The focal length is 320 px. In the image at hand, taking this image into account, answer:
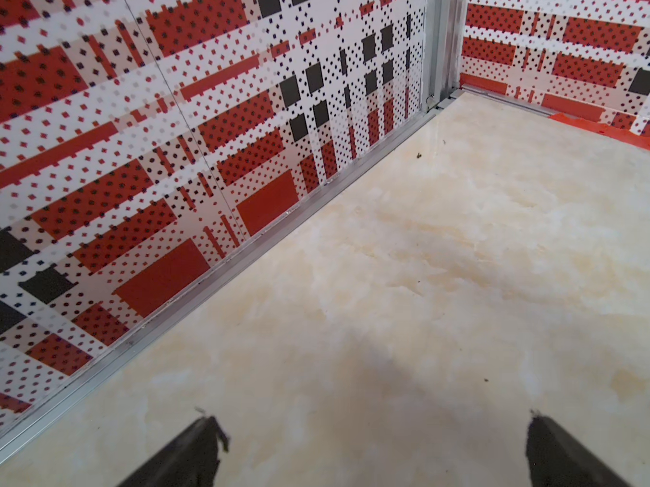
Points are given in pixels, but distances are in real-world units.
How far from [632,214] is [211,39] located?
1.144 ft

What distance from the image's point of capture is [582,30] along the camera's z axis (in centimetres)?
31.0

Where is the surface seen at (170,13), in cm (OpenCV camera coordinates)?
(-9.5, -13.7, 22.7)

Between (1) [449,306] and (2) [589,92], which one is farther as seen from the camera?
(2) [589,92]

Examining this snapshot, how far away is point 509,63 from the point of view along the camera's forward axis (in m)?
0.378

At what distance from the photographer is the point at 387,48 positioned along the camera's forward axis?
1.210 feet

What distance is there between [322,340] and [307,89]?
22.5 centimetres

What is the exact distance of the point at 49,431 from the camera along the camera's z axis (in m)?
0.216

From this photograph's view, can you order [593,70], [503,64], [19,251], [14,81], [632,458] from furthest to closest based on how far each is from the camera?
1. [503,64]
2. [593,70]
3. [19,251]
4. [14,81]
5. [632,458]

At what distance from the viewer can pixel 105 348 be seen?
303mm

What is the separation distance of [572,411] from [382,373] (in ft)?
0.354

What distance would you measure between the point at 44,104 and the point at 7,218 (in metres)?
0.067

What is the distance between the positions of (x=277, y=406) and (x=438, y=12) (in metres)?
0.423

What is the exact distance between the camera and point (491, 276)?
22.3 cm

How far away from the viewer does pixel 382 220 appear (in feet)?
0.908

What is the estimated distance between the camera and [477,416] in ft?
0.555

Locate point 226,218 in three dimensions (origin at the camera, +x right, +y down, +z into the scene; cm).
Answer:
(-9.0, -2.2, 32.6)

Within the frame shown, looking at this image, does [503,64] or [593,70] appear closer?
[593,70]

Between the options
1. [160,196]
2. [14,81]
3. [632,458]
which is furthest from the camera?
[160,196]

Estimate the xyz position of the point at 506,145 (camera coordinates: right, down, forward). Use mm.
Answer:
(186, -94, 311)

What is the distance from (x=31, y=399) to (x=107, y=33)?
0.838ft

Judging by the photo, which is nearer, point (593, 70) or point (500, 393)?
point (500, 393)

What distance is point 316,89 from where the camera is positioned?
12.96 inches
